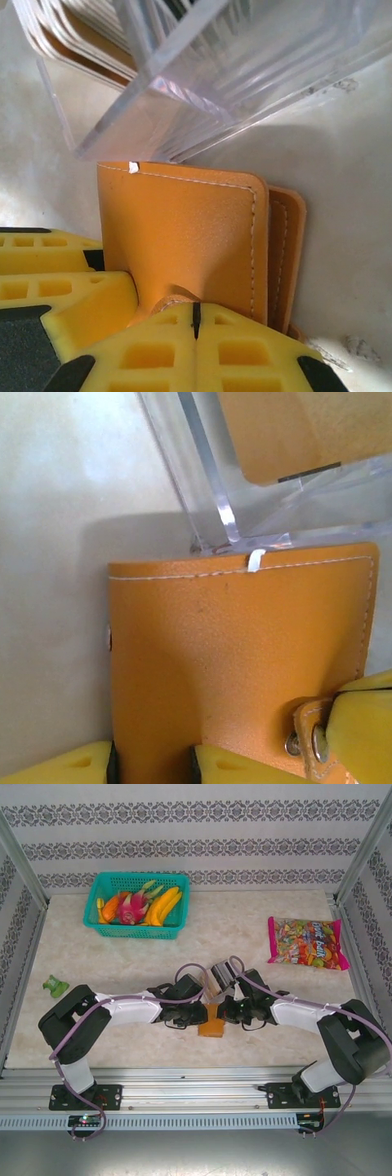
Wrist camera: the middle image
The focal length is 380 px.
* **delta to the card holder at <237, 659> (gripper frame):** right 1.9 cm, up 2.6 cm, forward 0.6 cm
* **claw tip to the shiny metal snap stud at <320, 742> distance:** 4.5 cm
